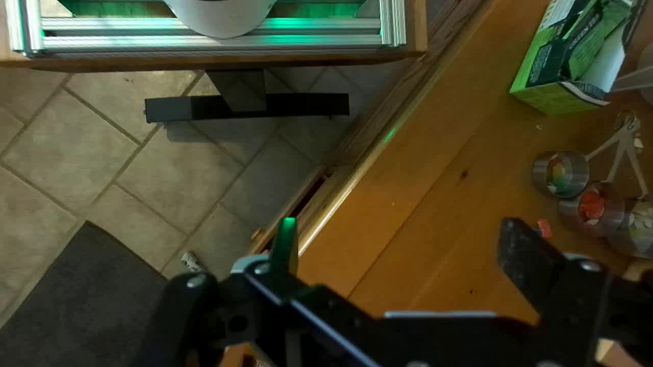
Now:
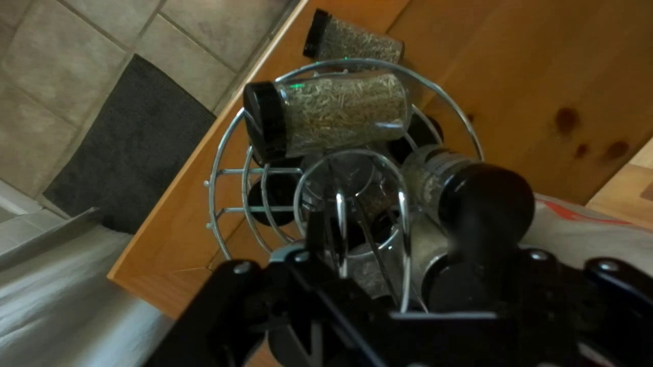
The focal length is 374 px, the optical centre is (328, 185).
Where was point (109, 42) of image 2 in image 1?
[61, 210]
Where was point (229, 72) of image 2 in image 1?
[180, 235]
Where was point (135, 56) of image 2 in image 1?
[87, 222]
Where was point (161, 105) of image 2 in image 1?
[109, 267]
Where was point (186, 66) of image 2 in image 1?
[138, 230]
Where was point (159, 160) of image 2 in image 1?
[102, 323]
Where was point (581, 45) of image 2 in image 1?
hidden
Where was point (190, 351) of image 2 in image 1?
on the gripper
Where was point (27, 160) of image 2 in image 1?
out of view
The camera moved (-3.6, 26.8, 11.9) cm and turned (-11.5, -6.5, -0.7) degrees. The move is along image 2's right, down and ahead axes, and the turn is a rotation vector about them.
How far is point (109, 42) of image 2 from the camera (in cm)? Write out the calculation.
Same point in image 1: (61, 210)
Lens distortion: small
With the camera's turn undone = (61, 210) rotated by (11.5, 6.5, 0.7) degrees = (119, 133)
Parallax in y = 133 - 42 = 91 px
Pixels from centre = 133 - 185 = -52 px
Depth = (focal length * move down - pixels from centre * move ahead) / parallax = (374 * 26.8 - (-52) * 11.9) / 91 = (10023.2 - (-618.8)) / 91 = 10642 / 91 = 116.9 cm
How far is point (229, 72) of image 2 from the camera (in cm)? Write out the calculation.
Same point in image 1: (180, 235)
Lens distortion: small
With the camera's turn undone = (180, 235) rotated by (11.5, 6.5, 0.7) degrees = (228, 158)
Parallax in y = 158 - 72 = 86 px
Pixels from centre = 158 - 185 = -27 px
Depth = (focal length * move down - pixels from centre * move ahead) / parallax = (374 * 26.8 - (-27) * 11.9) / 86 = (10023.2 - (-321.3)) / 86 = 10344.5 / 86 = 120.3 cm
